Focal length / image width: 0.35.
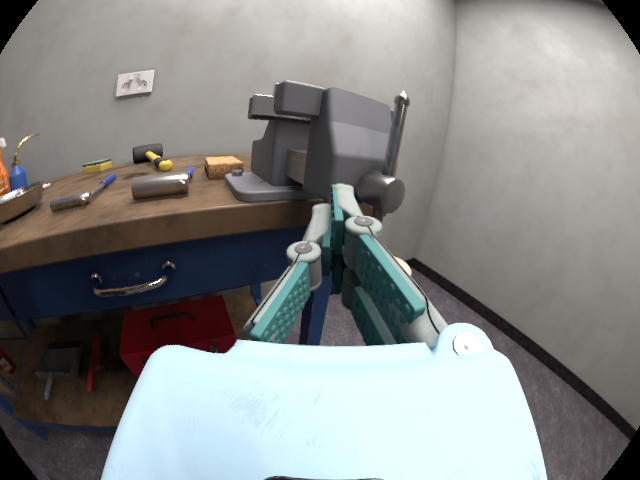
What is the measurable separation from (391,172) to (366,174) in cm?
2.1

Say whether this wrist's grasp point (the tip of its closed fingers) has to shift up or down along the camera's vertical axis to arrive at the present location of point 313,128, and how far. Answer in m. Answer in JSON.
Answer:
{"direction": "up", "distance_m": 0.088}

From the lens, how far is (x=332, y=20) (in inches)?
26.37

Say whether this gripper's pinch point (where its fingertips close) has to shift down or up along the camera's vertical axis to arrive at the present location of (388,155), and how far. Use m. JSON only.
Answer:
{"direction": "up", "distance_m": 0.057}

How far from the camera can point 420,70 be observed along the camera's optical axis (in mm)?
1036

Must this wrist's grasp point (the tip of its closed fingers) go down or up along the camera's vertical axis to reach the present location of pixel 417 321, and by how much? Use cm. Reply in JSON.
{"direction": "down", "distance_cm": 2.8}

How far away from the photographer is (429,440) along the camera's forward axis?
0.021m

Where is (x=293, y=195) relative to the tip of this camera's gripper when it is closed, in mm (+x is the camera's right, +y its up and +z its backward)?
(-40, 48, -141)

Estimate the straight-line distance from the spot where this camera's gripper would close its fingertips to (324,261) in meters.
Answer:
0.032

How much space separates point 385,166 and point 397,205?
0.032 m

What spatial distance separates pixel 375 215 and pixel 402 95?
9.7 cm

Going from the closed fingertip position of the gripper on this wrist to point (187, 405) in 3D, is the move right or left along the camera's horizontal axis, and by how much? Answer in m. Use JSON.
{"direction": "left", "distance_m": 0.030}

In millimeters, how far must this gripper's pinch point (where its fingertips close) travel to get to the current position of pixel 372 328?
67

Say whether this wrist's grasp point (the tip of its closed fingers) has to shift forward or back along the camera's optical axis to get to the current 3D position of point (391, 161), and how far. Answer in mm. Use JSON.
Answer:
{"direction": "forward", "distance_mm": 24}

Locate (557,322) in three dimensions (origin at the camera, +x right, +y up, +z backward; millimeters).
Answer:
(1611, -560, -810)

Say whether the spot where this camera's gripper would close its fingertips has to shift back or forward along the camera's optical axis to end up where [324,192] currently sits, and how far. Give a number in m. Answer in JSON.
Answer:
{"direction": "forward", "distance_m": 0.043}

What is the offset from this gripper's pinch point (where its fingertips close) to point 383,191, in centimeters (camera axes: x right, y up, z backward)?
(3.8, 2.8, -2.3)

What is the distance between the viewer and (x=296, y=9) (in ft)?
1.898

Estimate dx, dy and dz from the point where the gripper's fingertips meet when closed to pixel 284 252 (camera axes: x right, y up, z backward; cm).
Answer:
(-6.7, -2.8, -24.3)

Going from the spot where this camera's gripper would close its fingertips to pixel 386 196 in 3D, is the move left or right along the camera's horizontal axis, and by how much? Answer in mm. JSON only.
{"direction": "right", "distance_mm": 41}
